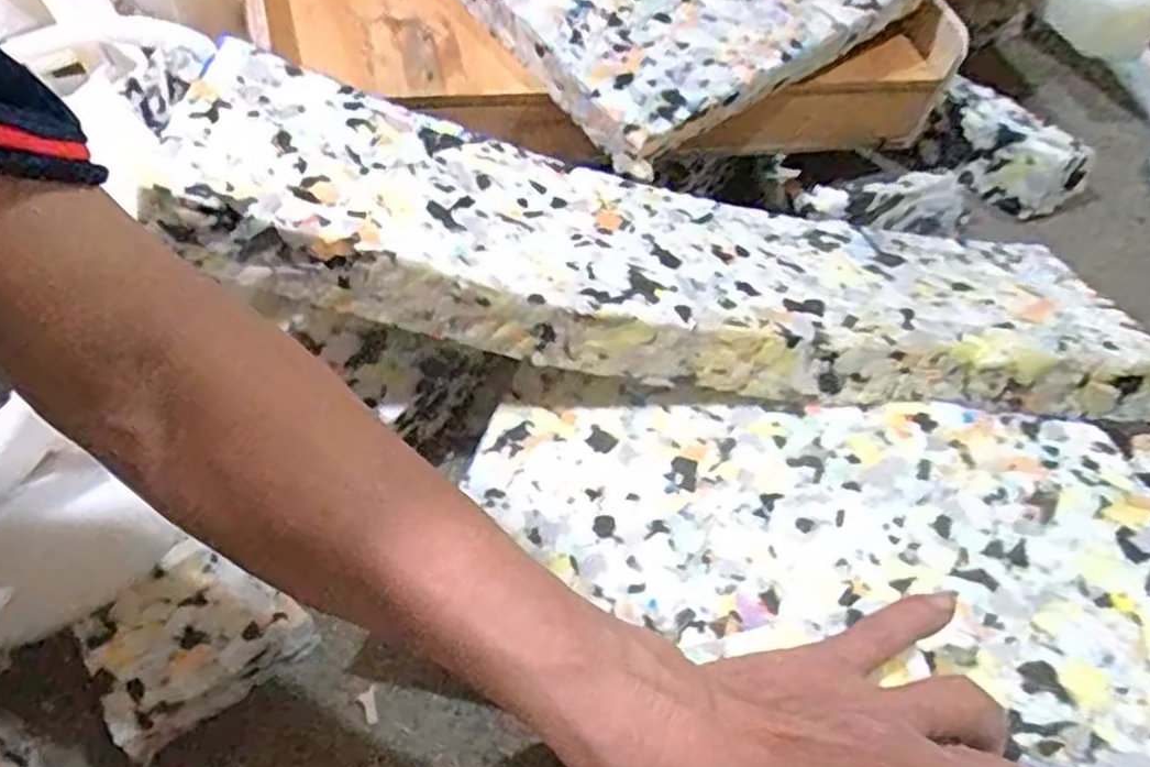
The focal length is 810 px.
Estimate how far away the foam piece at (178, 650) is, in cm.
42.5
